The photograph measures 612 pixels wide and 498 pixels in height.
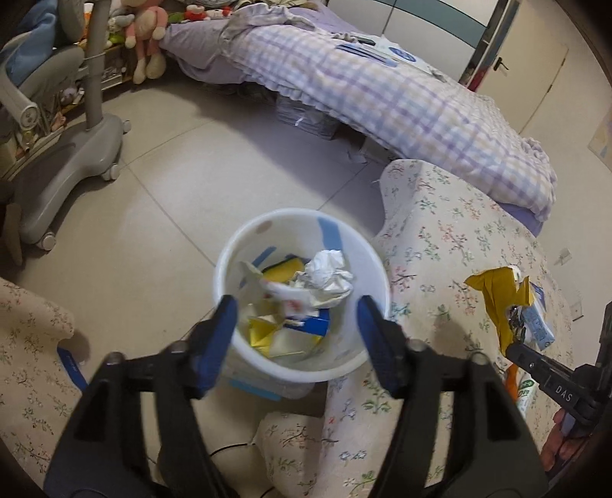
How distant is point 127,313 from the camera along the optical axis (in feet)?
1.356

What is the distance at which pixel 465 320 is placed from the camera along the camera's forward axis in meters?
0.224

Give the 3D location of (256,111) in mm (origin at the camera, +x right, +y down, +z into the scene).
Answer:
(-181, -576, 923)

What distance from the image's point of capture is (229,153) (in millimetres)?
742

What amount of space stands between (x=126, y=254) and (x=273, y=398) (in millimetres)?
480

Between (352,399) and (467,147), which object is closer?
(352,399)

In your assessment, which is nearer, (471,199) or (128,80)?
(471,199)

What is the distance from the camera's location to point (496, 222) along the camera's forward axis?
1.147 feet

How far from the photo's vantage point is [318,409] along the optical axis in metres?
0.410

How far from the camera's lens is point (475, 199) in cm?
36.3

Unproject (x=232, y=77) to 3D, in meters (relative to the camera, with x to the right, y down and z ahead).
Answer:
(-0.246, -0.629, 0.721)

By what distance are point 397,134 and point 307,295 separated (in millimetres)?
447

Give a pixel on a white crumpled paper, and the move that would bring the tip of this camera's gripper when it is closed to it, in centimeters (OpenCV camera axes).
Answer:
(329, 270), offset (4.0, 0.1, 15.3)

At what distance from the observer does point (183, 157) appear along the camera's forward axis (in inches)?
27.19

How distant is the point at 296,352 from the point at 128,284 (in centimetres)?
42.6

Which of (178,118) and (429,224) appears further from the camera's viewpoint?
(178,118)

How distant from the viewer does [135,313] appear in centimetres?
42.0

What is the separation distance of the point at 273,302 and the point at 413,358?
0.248 metres
